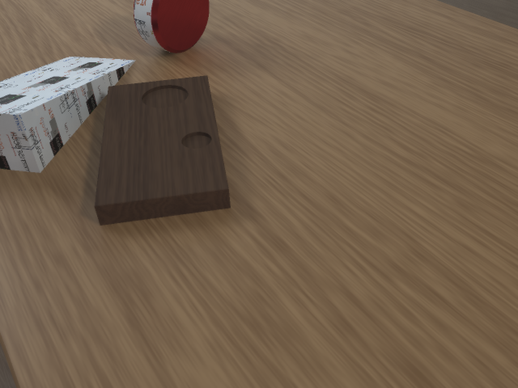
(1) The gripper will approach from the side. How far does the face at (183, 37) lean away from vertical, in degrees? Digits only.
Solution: 0
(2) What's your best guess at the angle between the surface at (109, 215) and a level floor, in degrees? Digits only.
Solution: 90
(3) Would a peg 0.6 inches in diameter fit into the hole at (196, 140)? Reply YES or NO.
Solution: YES
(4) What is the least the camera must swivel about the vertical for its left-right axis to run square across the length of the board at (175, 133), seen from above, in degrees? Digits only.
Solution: 7
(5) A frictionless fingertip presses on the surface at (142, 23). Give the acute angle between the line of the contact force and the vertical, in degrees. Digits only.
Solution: 90
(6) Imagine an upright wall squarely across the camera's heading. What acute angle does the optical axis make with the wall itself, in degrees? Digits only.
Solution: 51
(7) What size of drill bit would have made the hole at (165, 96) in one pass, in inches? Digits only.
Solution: 1.6
